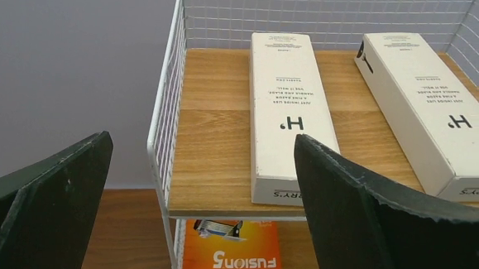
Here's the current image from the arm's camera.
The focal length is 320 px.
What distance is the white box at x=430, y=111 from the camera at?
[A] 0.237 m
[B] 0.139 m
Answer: A
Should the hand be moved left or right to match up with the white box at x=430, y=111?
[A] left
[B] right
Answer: B
